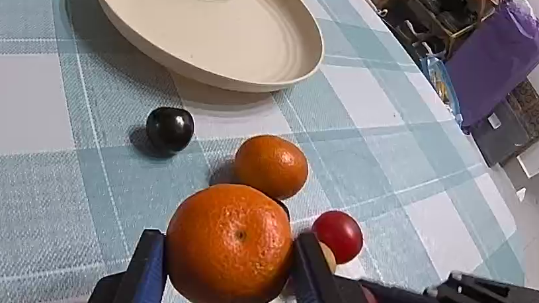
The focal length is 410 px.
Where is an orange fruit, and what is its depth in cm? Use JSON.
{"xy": [227, 237], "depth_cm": 11.5}
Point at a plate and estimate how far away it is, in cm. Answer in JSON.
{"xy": [256, 37], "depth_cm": 33.5}
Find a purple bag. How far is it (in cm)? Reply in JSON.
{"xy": [502, 51], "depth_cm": 126.7}
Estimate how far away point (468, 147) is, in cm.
41.5
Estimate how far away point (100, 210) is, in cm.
18.9
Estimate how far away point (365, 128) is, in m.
0.332
